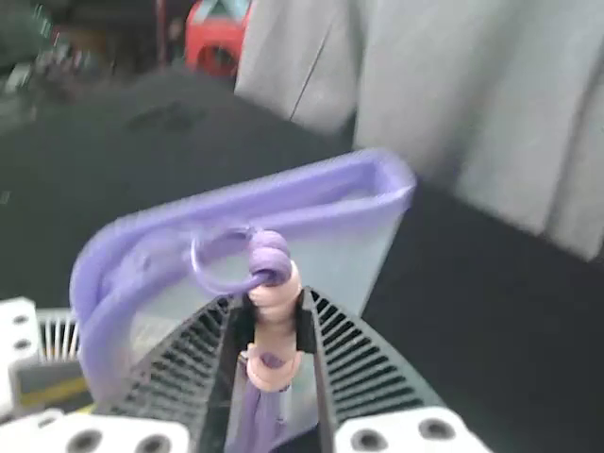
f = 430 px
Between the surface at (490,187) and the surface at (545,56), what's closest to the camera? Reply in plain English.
Should be the surface at (545,56).
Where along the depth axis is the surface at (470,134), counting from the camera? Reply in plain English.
It's 495 mm away.
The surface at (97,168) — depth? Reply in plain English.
Approximately 481 mm.
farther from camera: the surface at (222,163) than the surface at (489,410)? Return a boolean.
True
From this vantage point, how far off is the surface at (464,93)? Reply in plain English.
Around 479 mm.
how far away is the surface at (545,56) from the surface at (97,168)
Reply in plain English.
481 mm or so.
